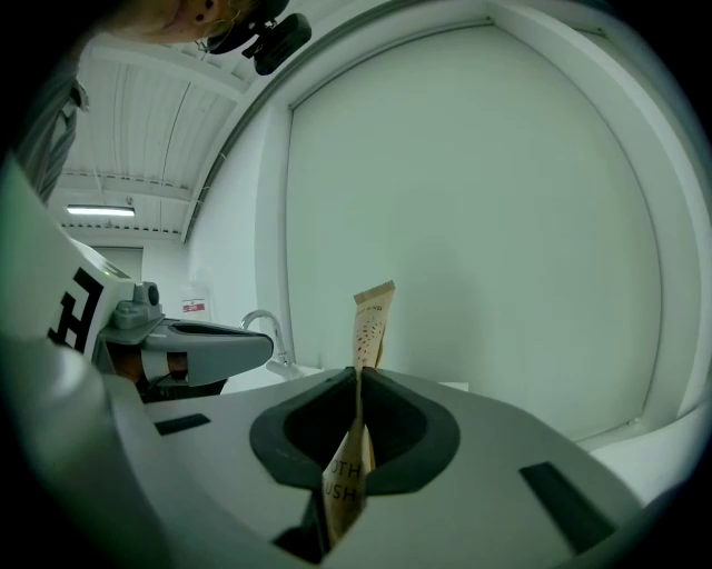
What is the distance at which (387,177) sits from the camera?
0.523 metres

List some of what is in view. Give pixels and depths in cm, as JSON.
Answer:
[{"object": "flat tan tube", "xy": [371, 322], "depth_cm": 13.4}]

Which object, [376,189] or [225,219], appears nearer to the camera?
[376,189]

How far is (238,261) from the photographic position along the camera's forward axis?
2.603 feet

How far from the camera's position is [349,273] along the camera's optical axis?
60.0cm

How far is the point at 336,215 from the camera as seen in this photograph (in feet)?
2.085

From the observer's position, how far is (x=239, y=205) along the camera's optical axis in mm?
829

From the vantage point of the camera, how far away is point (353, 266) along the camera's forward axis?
0.592 metres

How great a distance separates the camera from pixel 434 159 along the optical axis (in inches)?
17.26

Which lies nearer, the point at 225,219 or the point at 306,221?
the point at 306,221

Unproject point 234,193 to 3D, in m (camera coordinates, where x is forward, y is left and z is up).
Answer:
(0.913, 0.842, 0.618)

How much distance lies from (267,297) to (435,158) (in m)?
0.859

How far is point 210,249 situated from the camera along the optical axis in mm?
1189

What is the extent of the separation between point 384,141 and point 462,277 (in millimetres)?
569

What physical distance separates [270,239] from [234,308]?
465 mm

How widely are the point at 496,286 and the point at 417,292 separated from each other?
0.718 feet

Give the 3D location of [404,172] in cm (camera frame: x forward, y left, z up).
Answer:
(49.2, -15.7, 37.4)

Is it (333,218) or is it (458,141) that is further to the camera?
(333,218)
